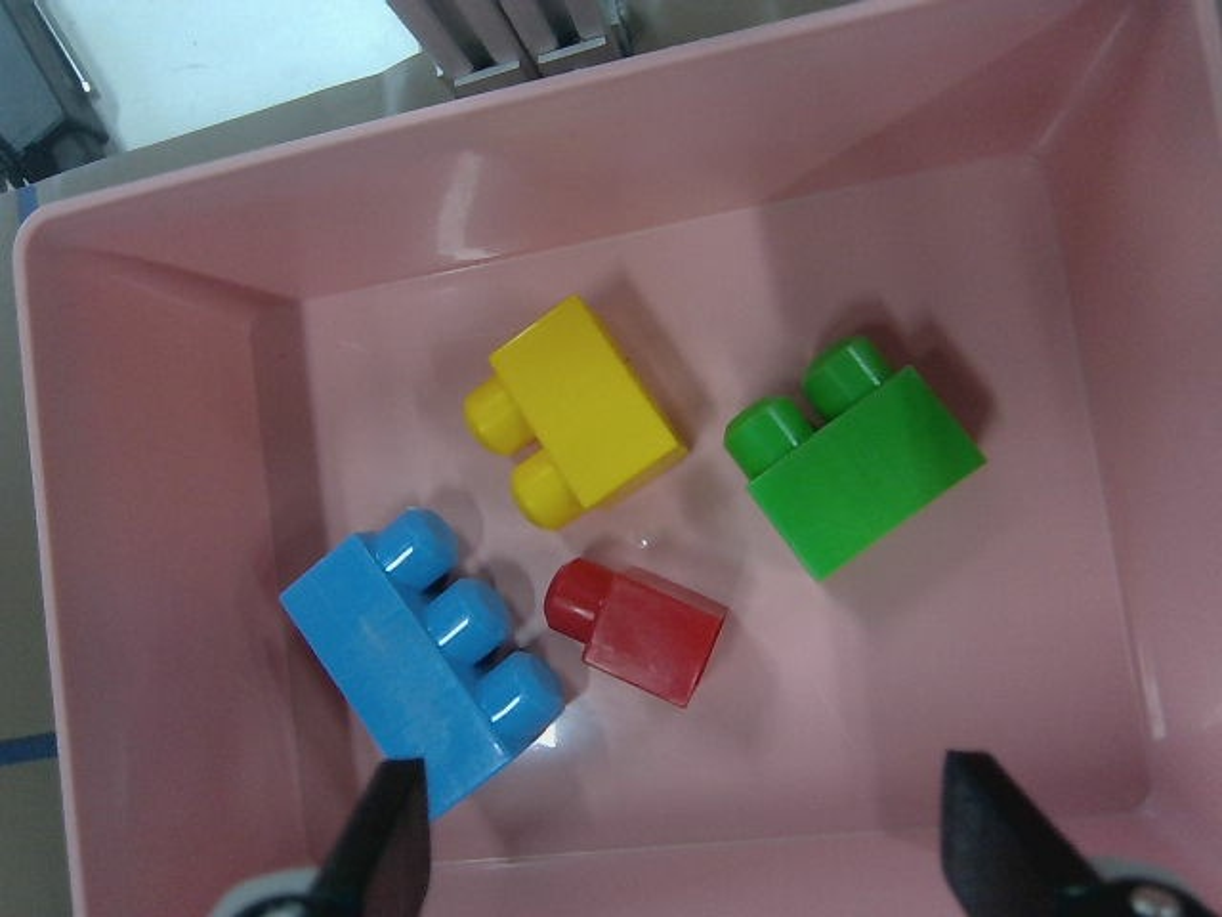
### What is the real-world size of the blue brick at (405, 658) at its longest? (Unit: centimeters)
9.3 centimeters

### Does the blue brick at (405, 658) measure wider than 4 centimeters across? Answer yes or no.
yes

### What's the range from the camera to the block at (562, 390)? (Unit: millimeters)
296 millimeters

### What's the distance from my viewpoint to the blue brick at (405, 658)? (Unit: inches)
11.8 inches

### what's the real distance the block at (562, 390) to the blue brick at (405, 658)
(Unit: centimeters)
10.5 centimeters

